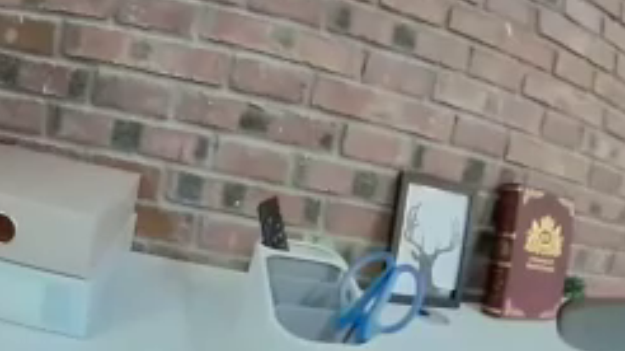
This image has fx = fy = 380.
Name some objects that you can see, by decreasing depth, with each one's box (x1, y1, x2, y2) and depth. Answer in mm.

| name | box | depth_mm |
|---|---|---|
| framed tree picture | [391, 173, 473, 308] | 584 |
| dark red book | [483, 183, 574, 320] | 572 |
| white pen holder | [249, 244, 358, 343] | 378 |
| blue scissors | [335, 252, 427, 343] | 294 |

